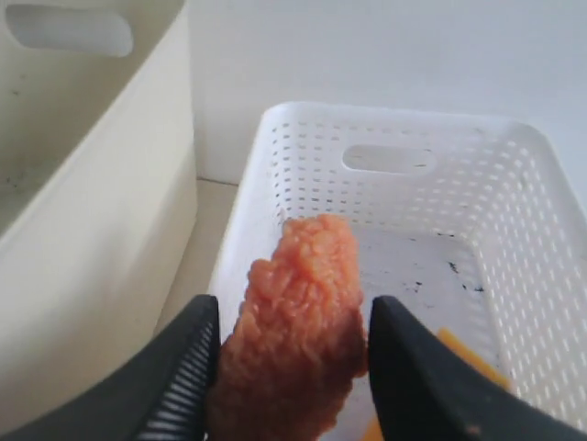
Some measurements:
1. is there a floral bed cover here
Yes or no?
no
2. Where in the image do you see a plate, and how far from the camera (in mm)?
not in view
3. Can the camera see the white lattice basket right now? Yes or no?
yes
